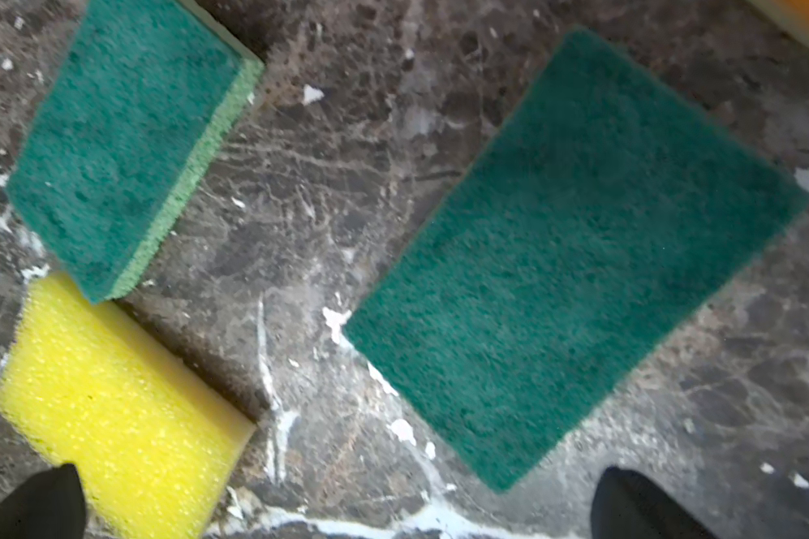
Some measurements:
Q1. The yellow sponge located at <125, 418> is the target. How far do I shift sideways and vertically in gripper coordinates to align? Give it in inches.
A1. left 3.3, down 3.7

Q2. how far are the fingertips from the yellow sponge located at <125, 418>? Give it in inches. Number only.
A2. 6.3

